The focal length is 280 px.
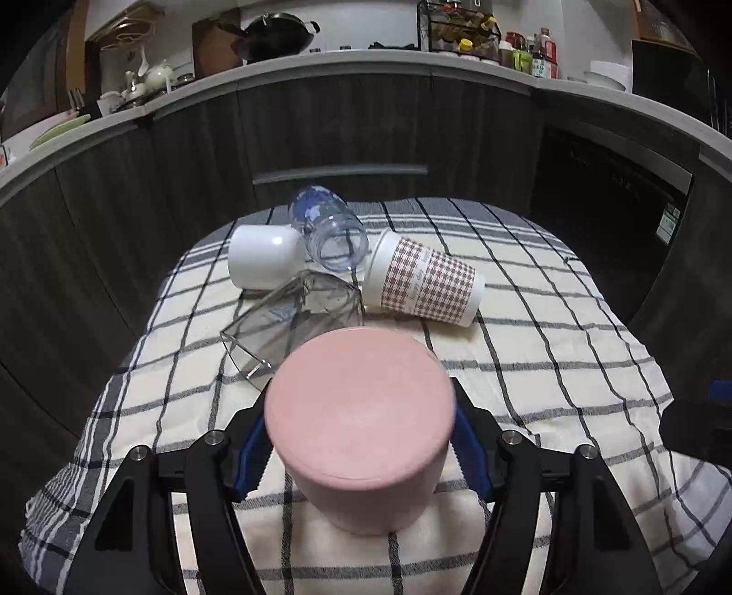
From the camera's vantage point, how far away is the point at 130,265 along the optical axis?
68.2 centimetres

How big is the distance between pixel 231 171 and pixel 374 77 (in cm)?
56.7

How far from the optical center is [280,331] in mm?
173

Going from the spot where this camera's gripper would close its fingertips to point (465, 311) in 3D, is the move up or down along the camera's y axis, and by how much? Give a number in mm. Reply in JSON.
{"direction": "up", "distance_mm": 34}

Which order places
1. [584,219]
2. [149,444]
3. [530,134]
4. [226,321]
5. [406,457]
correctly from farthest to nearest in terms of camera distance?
[530,134] → [584,219] → [226,321] → [149,444] → [406,457]

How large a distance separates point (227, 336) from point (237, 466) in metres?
0.122

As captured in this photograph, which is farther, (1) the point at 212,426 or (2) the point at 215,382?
(2) the point at 215,382

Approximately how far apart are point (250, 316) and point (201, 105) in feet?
3.035

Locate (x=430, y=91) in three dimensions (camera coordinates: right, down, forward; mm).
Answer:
(207, -673, 654)

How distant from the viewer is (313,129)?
2.434ft

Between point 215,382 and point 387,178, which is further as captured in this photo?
point 387,178

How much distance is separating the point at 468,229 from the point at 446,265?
7.99 inches

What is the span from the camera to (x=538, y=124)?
0.678 metres

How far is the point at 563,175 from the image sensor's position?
640mm

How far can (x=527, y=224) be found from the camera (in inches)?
15.81

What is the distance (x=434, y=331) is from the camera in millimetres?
243

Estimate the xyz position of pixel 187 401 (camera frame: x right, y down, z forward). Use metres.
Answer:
(-0.144, 0.074, 0.189)

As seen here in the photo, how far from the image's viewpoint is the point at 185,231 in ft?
3.126

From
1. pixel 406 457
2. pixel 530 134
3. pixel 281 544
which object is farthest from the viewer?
pixel 530 134

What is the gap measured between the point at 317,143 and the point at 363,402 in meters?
0.906

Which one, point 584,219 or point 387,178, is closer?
point 584,219

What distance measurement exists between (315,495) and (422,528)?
0.096m

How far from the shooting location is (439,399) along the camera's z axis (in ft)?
0.264

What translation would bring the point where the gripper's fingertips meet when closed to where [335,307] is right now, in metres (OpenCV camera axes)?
(-0.018, -0.036, 0.060)

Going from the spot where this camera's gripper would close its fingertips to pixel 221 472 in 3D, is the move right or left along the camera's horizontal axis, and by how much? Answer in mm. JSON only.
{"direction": "left", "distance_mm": 39}

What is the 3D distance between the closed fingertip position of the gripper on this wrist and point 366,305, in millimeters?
120

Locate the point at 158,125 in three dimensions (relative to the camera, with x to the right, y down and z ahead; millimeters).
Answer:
(-723, -655, 631)
